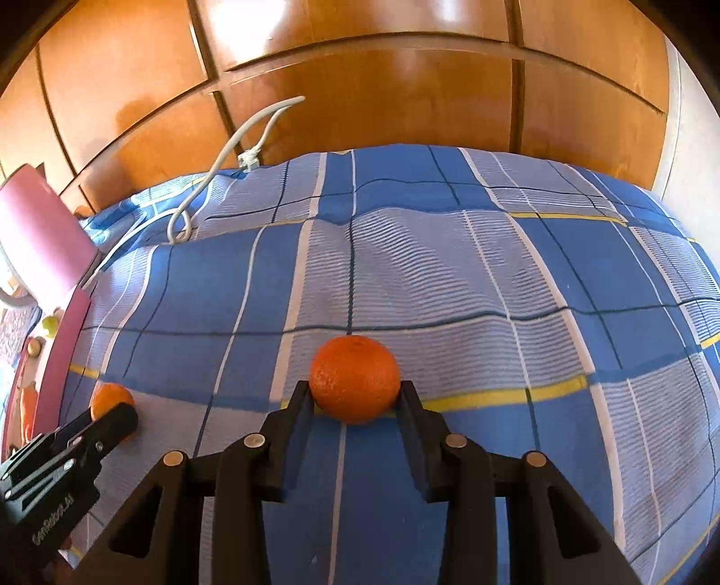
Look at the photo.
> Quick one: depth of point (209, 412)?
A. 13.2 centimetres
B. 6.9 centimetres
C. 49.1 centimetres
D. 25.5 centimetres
A.
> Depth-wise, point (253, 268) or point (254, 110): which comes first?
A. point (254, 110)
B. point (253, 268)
B.
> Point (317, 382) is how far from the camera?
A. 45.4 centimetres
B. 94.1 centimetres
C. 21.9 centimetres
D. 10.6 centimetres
D.
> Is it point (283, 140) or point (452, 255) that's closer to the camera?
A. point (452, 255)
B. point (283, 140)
A.
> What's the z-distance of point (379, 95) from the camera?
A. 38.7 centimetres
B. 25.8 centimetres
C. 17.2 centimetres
B.
